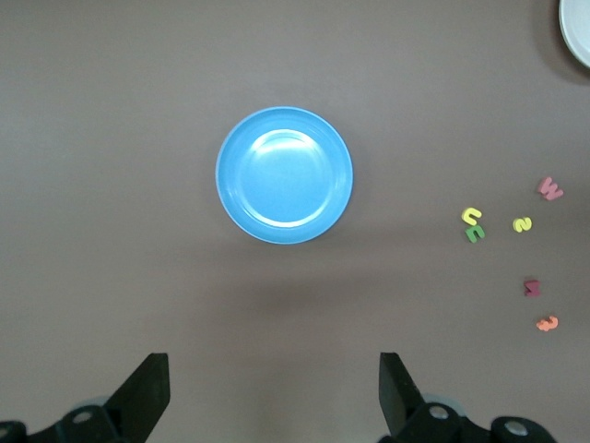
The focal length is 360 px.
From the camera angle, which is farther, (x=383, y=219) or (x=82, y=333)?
(x=82, y=333)

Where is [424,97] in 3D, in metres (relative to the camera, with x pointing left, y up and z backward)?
(-0.185, 0.187, -0.518)

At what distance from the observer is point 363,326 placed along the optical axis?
58.0 centimetres

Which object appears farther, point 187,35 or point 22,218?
point 22,218

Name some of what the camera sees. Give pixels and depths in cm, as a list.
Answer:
- blue plate [285,176]: 53.3 cm

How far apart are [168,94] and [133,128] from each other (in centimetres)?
7.4

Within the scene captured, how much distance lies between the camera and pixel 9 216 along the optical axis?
1.819 feet

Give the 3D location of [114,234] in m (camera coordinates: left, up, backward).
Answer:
(0.287, -0.015, -0.558)

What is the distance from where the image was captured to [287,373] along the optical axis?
0.596m

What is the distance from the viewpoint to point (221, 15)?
1.645 ft

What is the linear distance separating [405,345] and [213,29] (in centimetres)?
56.6

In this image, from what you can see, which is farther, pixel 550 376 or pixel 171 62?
pixel 550 376

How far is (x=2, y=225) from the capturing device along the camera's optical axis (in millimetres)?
557

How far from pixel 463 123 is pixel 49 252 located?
67.0 cm

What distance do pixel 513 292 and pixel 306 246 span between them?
34.1 centimetres

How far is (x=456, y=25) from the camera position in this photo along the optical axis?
19.70 inches

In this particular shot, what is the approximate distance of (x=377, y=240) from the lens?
0.556 meters

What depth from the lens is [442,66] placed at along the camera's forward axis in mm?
510
